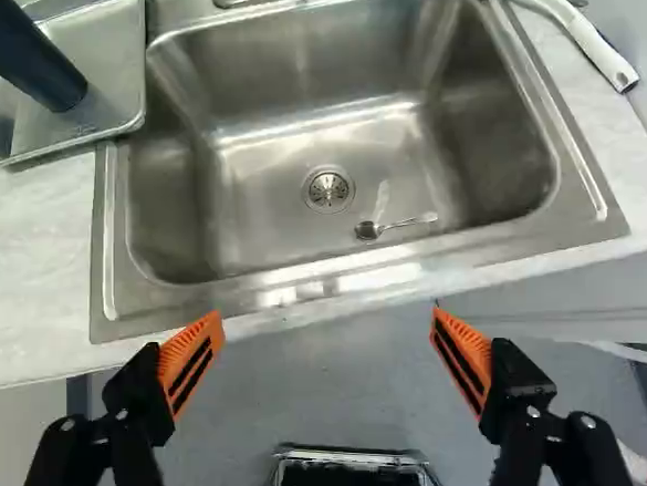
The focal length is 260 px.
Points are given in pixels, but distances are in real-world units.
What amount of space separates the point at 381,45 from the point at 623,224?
1.515ft

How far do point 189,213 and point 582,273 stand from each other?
70.5 centimetres

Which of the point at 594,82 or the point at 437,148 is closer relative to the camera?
the point at 594,82

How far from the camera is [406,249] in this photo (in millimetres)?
304

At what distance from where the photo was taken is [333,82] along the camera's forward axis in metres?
0.55

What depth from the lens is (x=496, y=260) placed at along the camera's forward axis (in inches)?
11.88

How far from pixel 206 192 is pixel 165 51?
8.77 inches

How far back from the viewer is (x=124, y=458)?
0.09m

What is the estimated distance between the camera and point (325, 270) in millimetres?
300

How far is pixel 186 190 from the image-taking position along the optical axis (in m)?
0.45

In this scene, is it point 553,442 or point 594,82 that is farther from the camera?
point 594,82

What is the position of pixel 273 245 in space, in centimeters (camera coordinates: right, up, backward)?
(-10.0, -0.6, -52.9)

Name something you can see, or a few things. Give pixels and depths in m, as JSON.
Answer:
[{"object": "drain", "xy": [326, 188], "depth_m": 0.562}, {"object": "spoon", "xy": [367, 229], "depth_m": 0.530}, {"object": "metal tray", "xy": [104, 68], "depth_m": 0.397}]

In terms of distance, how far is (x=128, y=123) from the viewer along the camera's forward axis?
351mm

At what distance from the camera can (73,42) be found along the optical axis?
16.63 inches

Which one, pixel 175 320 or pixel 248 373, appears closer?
pixel 175 320

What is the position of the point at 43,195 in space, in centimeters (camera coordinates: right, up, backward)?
(-37.7, 6.4, -35.3)

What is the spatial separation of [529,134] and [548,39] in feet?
0.51
